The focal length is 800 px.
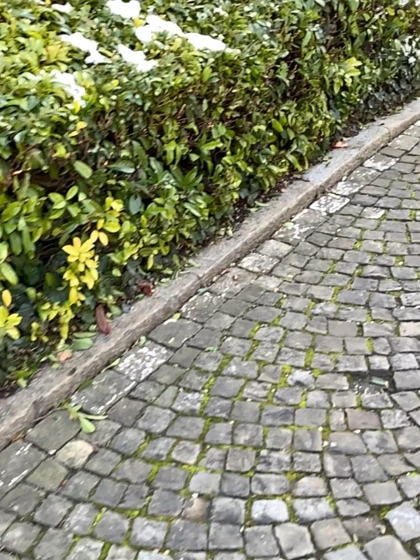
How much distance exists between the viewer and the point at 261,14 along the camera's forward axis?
348 cm

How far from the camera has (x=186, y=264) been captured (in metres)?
3.14

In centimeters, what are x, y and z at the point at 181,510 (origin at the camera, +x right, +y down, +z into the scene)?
(-7, 59, 208)

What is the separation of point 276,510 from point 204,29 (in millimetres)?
1961

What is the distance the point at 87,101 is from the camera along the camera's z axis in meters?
2.56

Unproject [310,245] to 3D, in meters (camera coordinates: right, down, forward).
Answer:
(0.42, -0.14, 3.35)

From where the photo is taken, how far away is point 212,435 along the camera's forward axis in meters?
2.34

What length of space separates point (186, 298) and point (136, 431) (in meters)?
0.73

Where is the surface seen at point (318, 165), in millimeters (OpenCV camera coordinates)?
(545, -575, 4057)

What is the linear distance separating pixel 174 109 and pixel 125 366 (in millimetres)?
1001

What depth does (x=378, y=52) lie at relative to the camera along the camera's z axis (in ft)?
14.6

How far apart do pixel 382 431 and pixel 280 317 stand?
667 millimetres

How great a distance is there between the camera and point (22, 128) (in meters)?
2.35

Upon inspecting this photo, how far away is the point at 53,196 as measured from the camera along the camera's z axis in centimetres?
246

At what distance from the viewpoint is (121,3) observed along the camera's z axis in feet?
9.99

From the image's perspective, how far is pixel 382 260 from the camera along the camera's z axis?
3.22 metres
